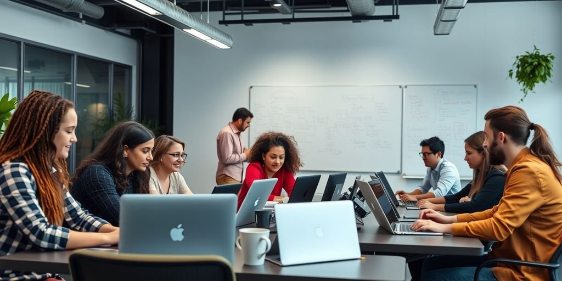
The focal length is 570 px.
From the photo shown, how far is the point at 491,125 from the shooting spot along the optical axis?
8.73 ft

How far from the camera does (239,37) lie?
7.34m

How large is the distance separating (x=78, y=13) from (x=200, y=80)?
1.70 meters

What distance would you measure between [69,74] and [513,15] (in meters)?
5.25

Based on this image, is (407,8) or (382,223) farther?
(407,8)

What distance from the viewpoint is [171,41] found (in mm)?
7969

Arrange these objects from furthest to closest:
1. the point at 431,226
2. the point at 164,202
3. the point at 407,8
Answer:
the point at 407,8
the point at 431,226
the point at 164,202

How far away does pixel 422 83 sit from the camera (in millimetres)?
6820

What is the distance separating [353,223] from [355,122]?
5027 millimetres

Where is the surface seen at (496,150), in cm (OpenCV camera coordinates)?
(101, 5, 266)

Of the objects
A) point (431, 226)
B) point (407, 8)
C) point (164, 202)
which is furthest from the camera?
point (407, 8)

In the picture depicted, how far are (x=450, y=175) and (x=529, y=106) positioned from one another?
235 centimetres

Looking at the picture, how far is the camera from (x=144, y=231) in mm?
1774

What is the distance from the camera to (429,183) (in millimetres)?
5328

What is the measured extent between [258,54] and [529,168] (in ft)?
16.9

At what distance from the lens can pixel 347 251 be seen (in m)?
1.99

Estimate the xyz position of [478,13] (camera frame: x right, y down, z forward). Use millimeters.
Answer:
(2352, -1504, 6727)

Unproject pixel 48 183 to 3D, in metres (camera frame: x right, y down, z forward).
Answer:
(-0.86, 0.16, 2.08)

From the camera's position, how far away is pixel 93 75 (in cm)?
711

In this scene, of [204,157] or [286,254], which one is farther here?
[204,157]

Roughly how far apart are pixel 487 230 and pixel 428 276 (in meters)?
0.46

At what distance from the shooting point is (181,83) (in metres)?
7.56

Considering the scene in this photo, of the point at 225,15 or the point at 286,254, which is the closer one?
the point at 286,254
